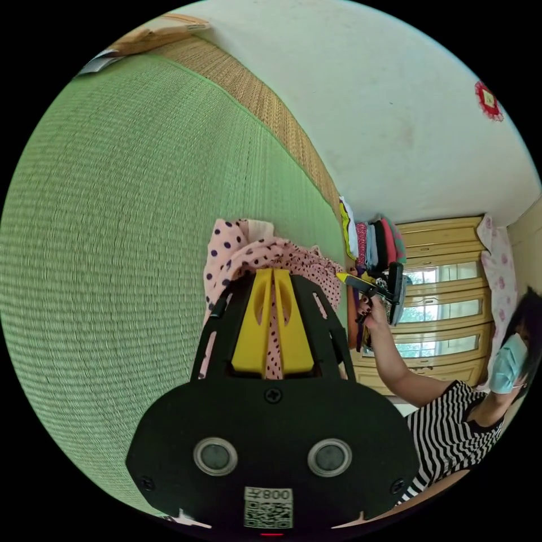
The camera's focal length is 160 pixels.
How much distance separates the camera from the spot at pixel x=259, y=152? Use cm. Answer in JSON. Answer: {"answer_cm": 24.3}
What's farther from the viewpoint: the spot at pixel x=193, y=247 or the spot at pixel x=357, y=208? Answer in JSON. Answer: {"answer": "spot at pixel x=357, y=208"}
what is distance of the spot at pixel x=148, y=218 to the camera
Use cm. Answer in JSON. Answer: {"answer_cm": 10.9}
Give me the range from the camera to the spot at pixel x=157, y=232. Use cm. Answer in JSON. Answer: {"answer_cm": 11.7}
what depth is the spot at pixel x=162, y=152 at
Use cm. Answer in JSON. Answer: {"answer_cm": 11.0}
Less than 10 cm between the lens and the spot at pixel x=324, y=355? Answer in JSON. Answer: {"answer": true}
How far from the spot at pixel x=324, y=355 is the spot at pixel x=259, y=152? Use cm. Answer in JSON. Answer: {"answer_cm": 32.4}
